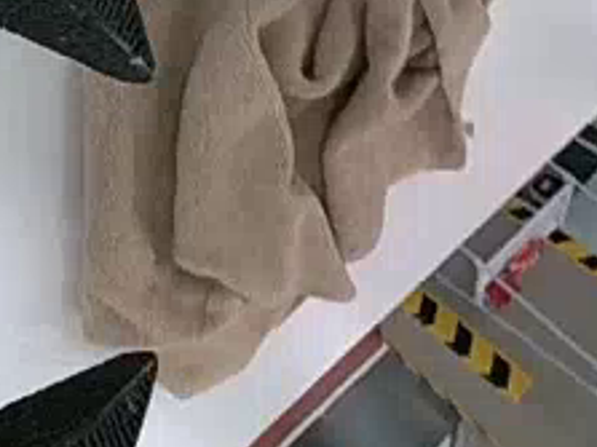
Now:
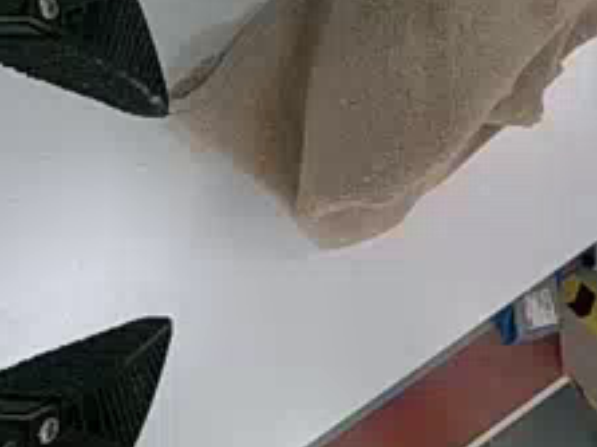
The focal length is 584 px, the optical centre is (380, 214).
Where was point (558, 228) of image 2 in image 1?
[341, 329]
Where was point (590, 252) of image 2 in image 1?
hidden
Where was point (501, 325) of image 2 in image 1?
hidden
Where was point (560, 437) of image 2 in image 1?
[386, 397]
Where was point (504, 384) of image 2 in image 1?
hidden
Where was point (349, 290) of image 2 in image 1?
[154, 441]
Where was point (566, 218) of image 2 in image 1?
[347, 320]
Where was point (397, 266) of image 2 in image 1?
[198, 407]
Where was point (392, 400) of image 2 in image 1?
hidden
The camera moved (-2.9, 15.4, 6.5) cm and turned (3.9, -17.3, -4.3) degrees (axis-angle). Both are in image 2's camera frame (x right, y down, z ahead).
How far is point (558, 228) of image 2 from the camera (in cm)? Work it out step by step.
Match in image 1: (341, 329)
Lens distortion: small
With the camera's turn undone = (341, 329) rotated by (-3.9, 17.3, 4.3) degrees = (510, 378)
Disparity in y = 378 - 228 = 150 px
Pixels from centre = 378 - 214 = 164 px
Depth = (focal length × move down - pixels from centre × move ahead) / disparity = (584 × 15.4 - 164 × 6.5) / 150 = (8993.6 - 1066) / 150 = 7927.6 / 150 = 52.9 cm
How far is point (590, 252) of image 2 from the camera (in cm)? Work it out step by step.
Match in image 1: hidden, so can't triangulate
Depth by eye ≈ 233.1 cm
